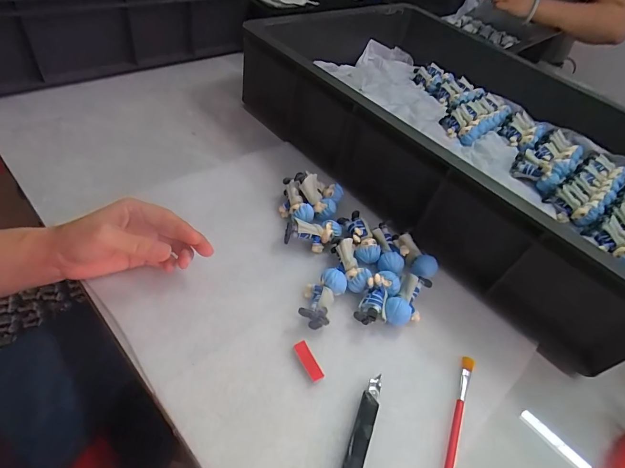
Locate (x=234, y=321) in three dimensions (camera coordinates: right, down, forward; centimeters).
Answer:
(-7.2, 8.2, 33.6)

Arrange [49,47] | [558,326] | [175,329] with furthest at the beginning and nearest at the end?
[49,47]
[558,326]
[175,329]

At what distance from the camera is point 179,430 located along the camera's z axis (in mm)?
268

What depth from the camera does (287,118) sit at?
0.499m

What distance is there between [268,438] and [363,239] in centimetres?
21.0

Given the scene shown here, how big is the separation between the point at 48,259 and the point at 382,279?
0.987 ft

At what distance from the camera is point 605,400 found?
355 millimetres

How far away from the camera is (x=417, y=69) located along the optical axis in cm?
69.8

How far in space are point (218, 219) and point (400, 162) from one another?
0.710 ft

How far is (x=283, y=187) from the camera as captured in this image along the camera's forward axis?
448mm

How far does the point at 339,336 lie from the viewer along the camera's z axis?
34.1 cm

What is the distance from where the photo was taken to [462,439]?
296 millimetres

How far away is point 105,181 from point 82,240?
166 mm

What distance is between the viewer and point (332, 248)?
40.2 cm

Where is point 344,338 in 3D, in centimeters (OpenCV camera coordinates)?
(3.0, 9.9, 34.0)

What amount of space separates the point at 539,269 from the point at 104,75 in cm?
66.1

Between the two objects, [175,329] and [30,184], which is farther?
[30,184]

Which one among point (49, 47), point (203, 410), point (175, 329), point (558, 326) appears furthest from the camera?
point (49, 47)

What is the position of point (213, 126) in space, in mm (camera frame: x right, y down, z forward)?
(-146, -158, 528)

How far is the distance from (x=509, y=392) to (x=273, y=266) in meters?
0.257

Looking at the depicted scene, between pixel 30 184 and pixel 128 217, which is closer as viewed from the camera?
pixel 128 217

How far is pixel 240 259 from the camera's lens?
0.381 meters

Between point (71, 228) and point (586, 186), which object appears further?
point (586, 186)
